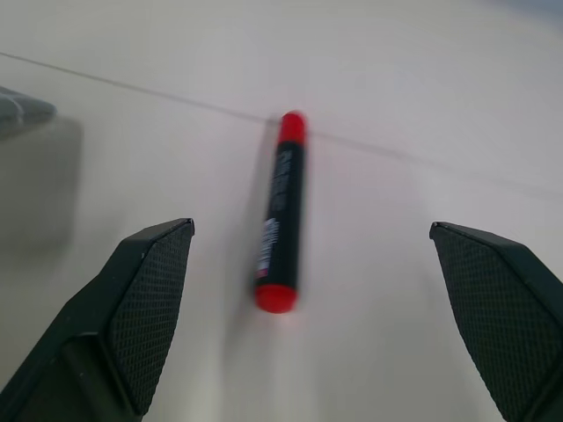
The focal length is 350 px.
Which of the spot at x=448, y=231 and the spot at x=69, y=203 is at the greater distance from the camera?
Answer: That would be the spot at x=69, y=203.
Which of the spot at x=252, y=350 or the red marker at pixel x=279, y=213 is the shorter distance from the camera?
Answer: The nearer one is the spot at x=252, y=350.
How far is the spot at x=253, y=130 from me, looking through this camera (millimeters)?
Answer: 227 millimetres from the camera.
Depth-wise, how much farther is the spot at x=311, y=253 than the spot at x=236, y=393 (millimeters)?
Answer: It's 43 millimetres deeper.
